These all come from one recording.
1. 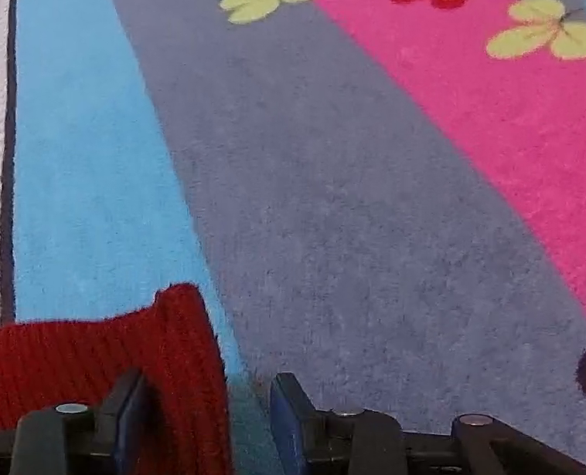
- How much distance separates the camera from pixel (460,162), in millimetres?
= 252
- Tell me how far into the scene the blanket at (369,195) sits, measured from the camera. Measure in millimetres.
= 254
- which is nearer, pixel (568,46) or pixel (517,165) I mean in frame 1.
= pixel (517,165)
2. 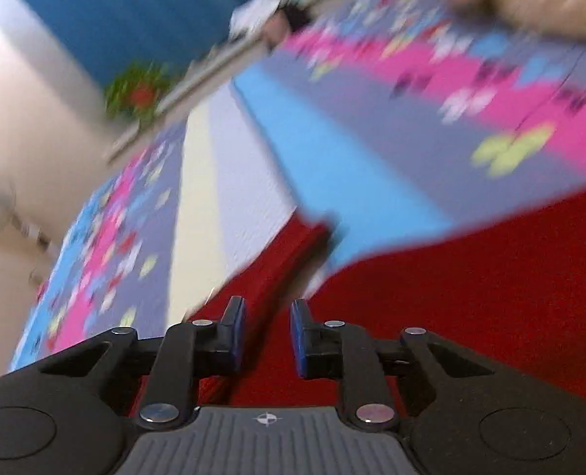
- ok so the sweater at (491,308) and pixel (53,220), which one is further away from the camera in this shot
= pixel (53,220)
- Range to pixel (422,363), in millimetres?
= 75
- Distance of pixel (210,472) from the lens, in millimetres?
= 44
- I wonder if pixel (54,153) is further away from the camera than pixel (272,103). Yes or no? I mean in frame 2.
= yes
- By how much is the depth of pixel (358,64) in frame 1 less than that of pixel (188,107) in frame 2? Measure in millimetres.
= 1355
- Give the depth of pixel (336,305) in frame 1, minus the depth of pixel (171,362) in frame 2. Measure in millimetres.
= 150
